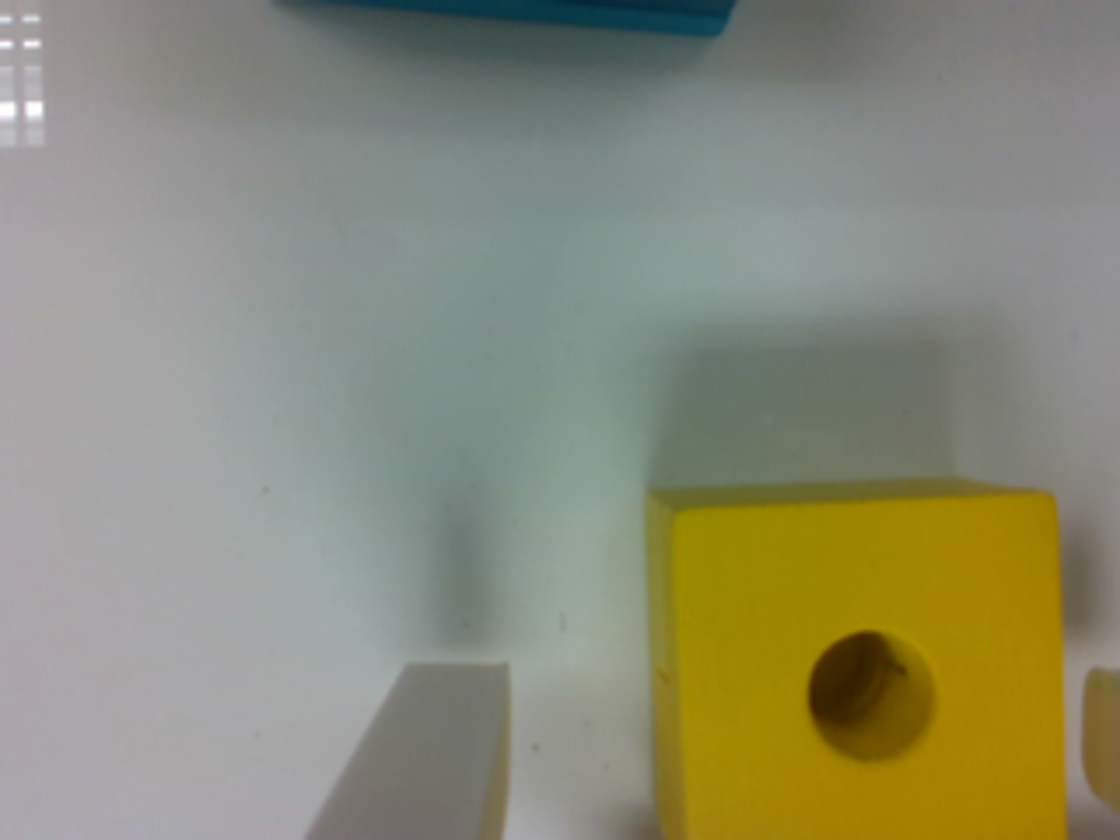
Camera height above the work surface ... 0.151 m
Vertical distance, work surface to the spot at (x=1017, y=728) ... 0.026 m
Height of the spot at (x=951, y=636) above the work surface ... 0.027 m
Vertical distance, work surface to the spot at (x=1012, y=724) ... 0.026 m
